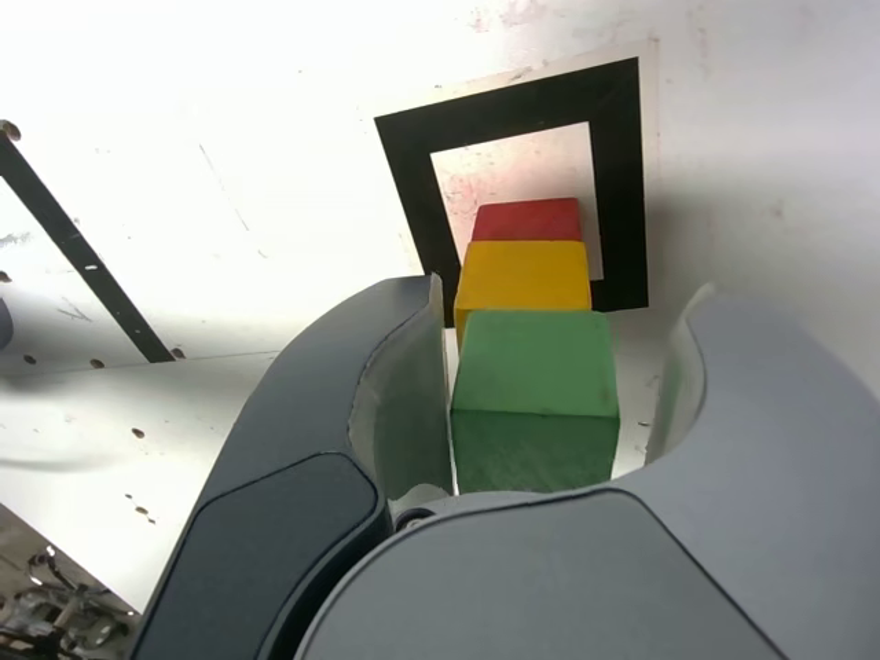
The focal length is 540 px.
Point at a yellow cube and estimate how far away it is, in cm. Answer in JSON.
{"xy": [523, 275], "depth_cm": 17.0}
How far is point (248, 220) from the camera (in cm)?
24.9
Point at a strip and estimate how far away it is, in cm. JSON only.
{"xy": [69, 246], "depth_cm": 27.8}
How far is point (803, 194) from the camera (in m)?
0.199
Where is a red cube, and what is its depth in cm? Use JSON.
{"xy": [527, 220], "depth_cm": 20.4}
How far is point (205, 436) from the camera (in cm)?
36.8
